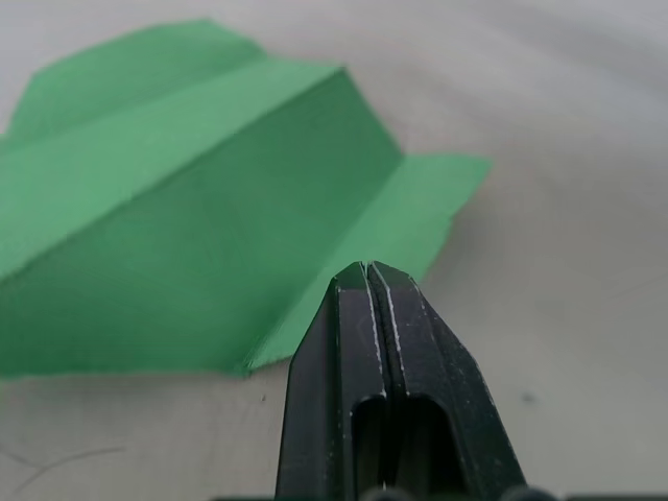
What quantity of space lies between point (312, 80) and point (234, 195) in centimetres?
5.8

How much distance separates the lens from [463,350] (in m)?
0.07

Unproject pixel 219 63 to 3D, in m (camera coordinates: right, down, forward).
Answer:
(-0.044, -0.072, 0.158)

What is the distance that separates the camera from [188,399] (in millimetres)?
92

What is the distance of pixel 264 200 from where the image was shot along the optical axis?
113 mm

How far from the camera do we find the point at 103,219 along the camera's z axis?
0.277ft

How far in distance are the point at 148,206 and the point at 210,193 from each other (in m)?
0.02

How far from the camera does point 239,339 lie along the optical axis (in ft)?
0.32

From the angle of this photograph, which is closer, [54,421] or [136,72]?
[54,421]

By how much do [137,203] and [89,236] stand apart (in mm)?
12

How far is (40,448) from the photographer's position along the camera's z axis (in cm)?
8.5

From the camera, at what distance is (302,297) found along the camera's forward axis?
104mm

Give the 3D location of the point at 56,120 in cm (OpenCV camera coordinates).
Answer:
(-8.6, -4.0, 12.6)

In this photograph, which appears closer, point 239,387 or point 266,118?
point 239,387

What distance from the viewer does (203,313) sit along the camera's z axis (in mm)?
95

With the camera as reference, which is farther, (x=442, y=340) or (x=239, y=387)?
(x=239, y=387)

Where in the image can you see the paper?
(188,251)

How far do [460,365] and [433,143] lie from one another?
13.0 cm
